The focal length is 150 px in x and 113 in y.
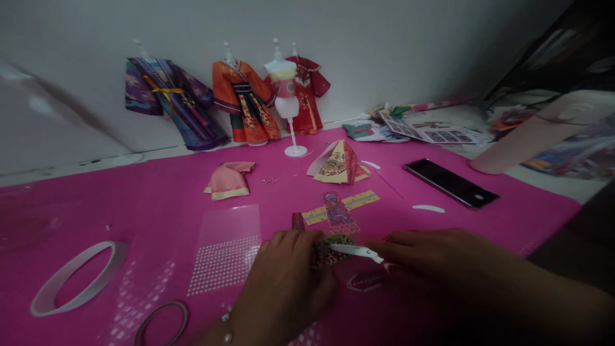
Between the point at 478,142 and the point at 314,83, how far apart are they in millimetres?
546

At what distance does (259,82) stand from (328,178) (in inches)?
12.93

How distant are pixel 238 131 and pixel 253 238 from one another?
0.342m

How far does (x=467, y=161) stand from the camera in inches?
15.07

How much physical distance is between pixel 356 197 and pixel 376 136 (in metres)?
0.282

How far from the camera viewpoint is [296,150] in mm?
414

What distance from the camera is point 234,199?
0.950 ft

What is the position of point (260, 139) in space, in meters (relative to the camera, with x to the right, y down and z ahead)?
(-0.148, -0.131, 0.422)

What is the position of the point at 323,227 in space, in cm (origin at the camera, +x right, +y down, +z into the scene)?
(1.7, 11.4, 24.5)

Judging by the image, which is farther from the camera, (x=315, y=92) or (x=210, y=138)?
(x=315, y=92)

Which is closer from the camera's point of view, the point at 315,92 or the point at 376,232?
the point at 376,232

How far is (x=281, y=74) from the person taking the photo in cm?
24.3

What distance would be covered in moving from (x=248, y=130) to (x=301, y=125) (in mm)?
163

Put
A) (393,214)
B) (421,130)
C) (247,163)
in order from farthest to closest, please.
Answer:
(421,130) → (247,163) → (393,214)

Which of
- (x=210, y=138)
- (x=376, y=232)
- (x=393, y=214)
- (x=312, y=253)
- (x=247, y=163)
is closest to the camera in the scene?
(x=312, y=253)

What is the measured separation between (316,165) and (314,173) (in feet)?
0.088

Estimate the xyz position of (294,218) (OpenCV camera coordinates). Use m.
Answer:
(-0.032, 0.100, 0.259)

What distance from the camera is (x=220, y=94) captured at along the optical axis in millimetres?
313

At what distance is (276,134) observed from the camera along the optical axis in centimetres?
43.3

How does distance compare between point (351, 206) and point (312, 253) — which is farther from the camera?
point (351, 206)

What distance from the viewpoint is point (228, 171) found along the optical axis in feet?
1.053

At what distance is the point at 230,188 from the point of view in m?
0.295

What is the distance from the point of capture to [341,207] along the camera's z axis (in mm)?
274
